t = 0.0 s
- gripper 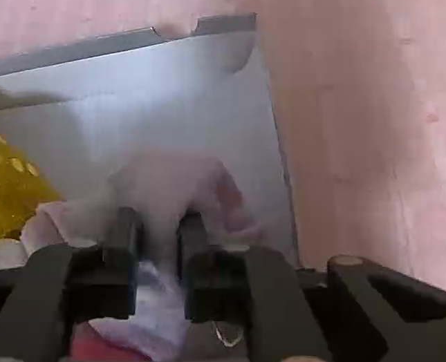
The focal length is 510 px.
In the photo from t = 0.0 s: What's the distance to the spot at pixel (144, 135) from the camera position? Approx. 22.5 cm
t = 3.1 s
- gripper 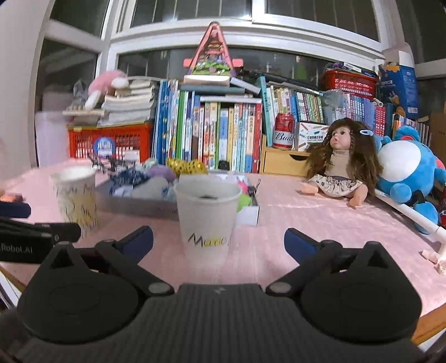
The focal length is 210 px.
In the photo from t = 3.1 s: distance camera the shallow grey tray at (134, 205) Approx. 31.5 cm
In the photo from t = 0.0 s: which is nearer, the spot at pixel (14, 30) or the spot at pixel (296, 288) The spot at pixel (296, 288)
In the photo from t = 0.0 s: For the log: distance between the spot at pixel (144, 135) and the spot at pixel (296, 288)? Approx. 15.4 cm
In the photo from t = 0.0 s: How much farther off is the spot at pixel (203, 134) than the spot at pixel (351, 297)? Approx. 14.0 cm
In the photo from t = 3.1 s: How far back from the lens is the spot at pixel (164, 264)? Approx. 22.0 cm
